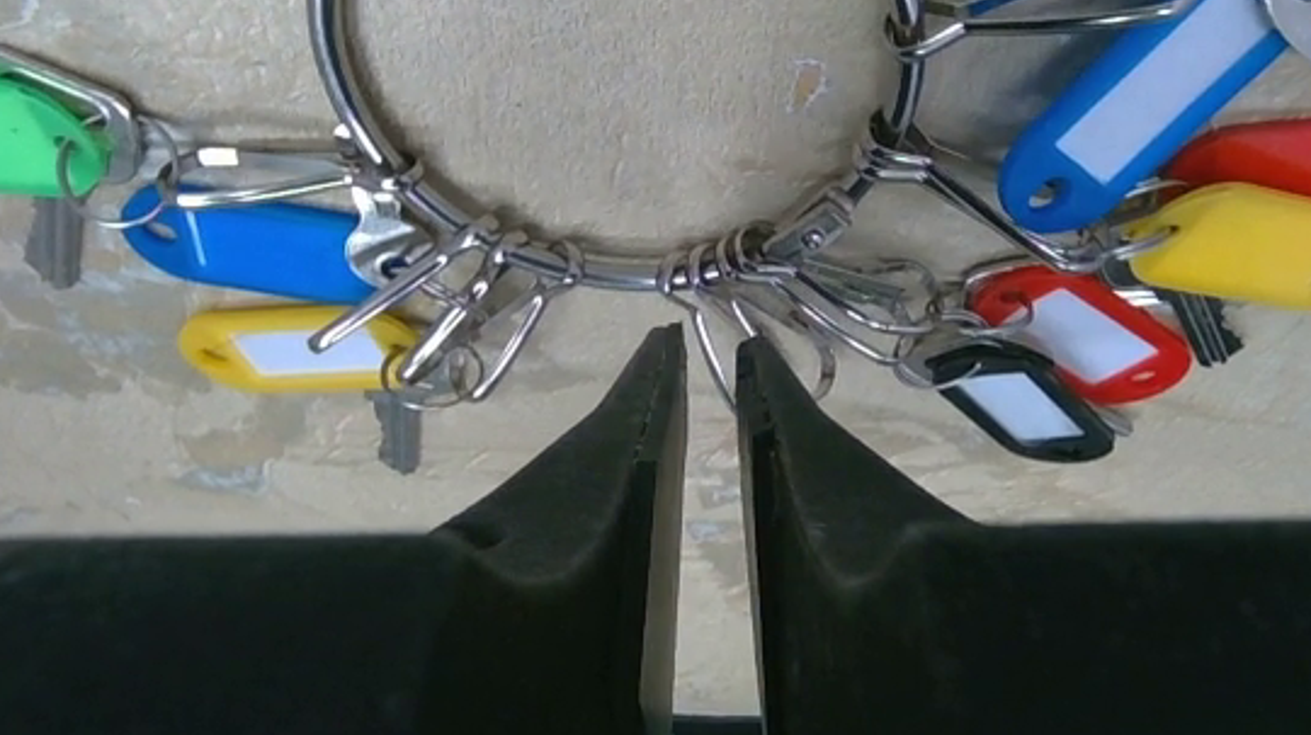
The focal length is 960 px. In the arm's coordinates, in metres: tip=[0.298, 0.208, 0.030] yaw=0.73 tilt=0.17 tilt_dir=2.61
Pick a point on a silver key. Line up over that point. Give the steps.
Silver key: at (52, 251)
Spot straight below the gripper: (705, 286)
Error right in the picture: about -0.115 m
Error up in the picture: about 0.001 m
Picture right, in the arm's axes = (cos(yaw), sin(yaw)) = (cos(0.73), sin(0.73)) = (0.745, 0.667)
Picture up, in the arm's axes = (-sin(yaw), cos(yaw)) = (-0.667, 0.745)
Move = error right * picture right + error up * picture up = -0.115 * (0.745, 0.667) + 0.001 * (-0.667, 0.745) = (-0.086, -0.076) m
New position = tip + move = (0.298, 0.208) + (-0.086, -0.076) = (0.212, 0.132) m
Distance to move = sqrt((-0.086)^2 + (-0.076)^2) = 0.115 m
Lined up to begin with (within 0.02 m)? 0.115 >= 0.02, so no
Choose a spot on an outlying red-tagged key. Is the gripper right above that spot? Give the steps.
Outlying red-tagged key: at (1115, 355)
Spot straight below the gripper: (705, 286)
Error right in the picture: about 0.074 m
Error up in the picture: about -0.018 m
Picture right, in the arm's axes = (cos(yaw), sin(yaw)) = (cos(0.73), sin(0.73)) = (0.745, 0.667)
Picture up, in the arm's axes = (-sin(yaw), cos(yaw)) = (-0.667, 0.745)
Move = error right * picture right + error up * picture up = 0.074 * (0.745, 0.667) + (-0.018) * (-0.667, 0.745) = (0.067, 0.036) m
New position = tip + move = (0.298, 0.208) + (0.067, 0.036) = (0.365, 0.244) m
Distance to move = sqrt(0.067^2 + 0.036^2) = 0.076 m
Lined up (within 0.02 m)? 0.076 >= 0.02, so no
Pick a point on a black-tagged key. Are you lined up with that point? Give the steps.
Black-tagged key: at (1008, 389)
Spot straight below the gripper: (705, 286)
Error right in the picture: about 0.055 m
Error up in the picture: about -0.024 m
Picture right, in the arm's axes = (cos(yaw), sin(yaw)) = (cos(0.73), sin(0.73)) = (0.745, 0.667)
Picture up, in the arm's axes = (-sin(yaw), cos(yaw)) = (-0.667, 0.745)
Move = error right * picture right + error up * picture up = 0.055 * (0.745, 0.667) + (-0.024) * (-0.667, 0.745) = (0.057, 0.019) m
New position = tip + move = (0.298, 0.208) + (0.057, 0.019) = (0.355, 0.227) m
Distance to move = sqrt(0.057^2 + 0.019^2) = 0.060 m
Lined up (within 0.02 m)? 0.060 >= 0.02, so no
